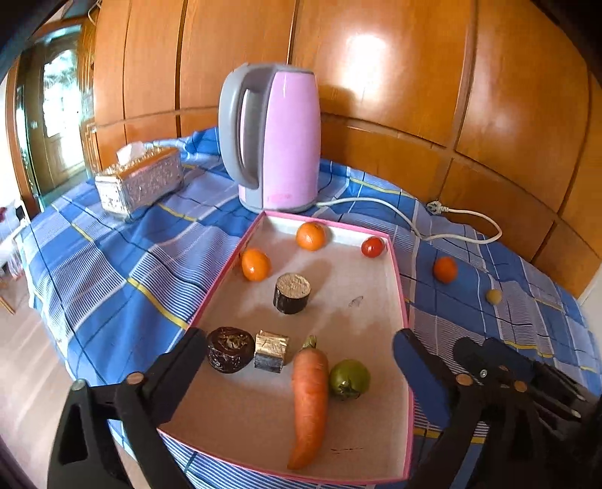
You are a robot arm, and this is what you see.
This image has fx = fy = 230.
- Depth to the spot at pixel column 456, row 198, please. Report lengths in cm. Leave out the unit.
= 43.6
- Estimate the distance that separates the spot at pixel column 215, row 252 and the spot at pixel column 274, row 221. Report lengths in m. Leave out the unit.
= 0.097
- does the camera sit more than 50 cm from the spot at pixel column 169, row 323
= no
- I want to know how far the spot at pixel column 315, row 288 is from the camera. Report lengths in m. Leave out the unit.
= 0.263
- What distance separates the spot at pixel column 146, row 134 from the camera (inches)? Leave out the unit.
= 25.1
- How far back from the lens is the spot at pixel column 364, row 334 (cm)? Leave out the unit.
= 22.1
